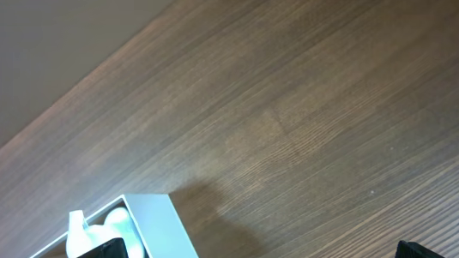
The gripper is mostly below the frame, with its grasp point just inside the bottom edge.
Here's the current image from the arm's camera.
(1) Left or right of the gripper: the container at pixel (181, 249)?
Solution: left
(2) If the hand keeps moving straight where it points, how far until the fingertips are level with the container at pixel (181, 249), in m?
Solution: 0.239 m
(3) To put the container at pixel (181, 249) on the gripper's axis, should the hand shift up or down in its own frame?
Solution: down
